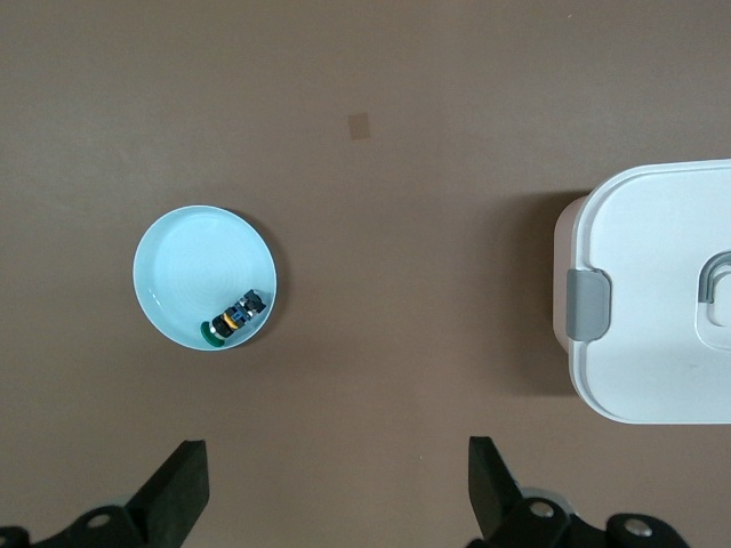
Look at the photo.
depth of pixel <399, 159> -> 525mm or so.
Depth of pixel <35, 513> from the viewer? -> Maybe 641mm.
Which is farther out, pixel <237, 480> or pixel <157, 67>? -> Pixel <237, 480> is further.
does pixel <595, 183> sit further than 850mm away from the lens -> no
